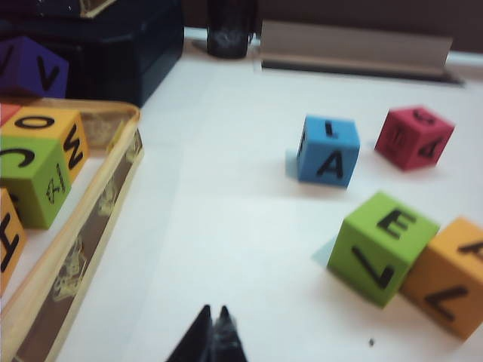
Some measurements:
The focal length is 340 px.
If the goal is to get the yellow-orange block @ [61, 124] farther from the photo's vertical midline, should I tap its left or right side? right
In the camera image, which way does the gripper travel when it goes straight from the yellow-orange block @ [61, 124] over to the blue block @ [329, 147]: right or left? right
